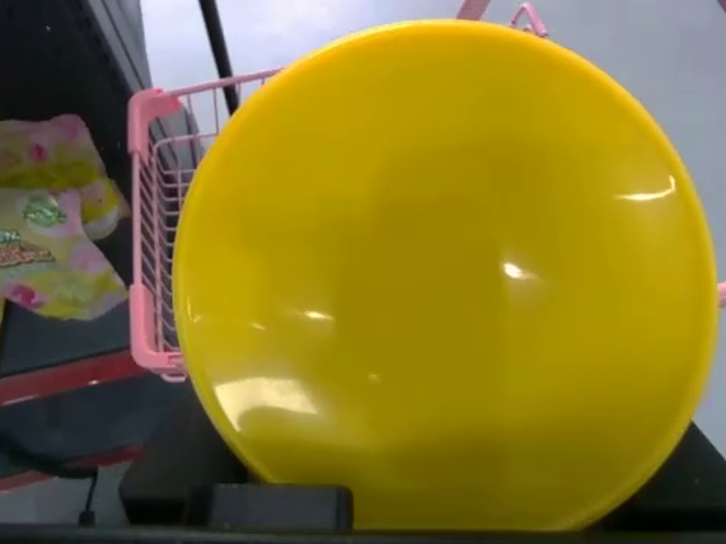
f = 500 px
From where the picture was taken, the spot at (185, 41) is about 59.0 inches away.
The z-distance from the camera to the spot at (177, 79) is 57.5 inches.
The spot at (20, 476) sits 38.4 inches from the camera.
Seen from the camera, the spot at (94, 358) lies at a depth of 24.9 inches.
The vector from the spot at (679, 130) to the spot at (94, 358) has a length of 69.3 inches.
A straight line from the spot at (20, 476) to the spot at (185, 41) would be 48.5 inches long.
